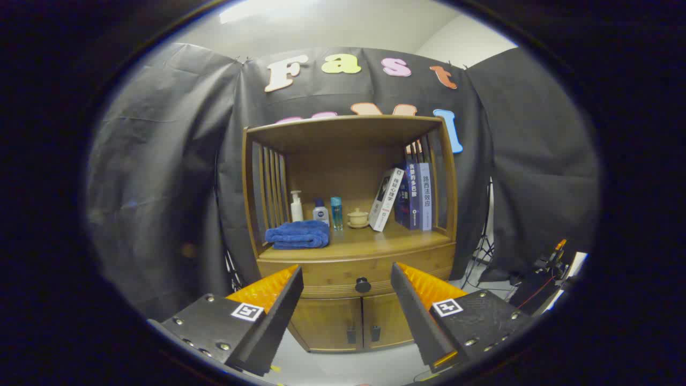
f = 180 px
* **camera depth of the counter near (375, 244):** 18.8 in
* **the wooden cabinet near (351, 214) depth (from camera):** 26.1 in
* **farther from lens, the spot at (265, 275) or the spot at (238, 125):** the spot at (238, 125)
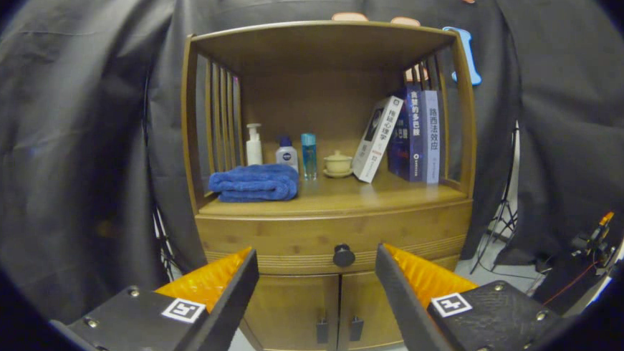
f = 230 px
* **camera depth of the lidded cup near (338, 164):** 24.9 in
* **the dark round knob near (344, 254) depth (from camera):** 14.9 in
* **farther from lens, the white pump bottle near (253, 145) or the folded blue towel near (256, 183):** the white pump bottle
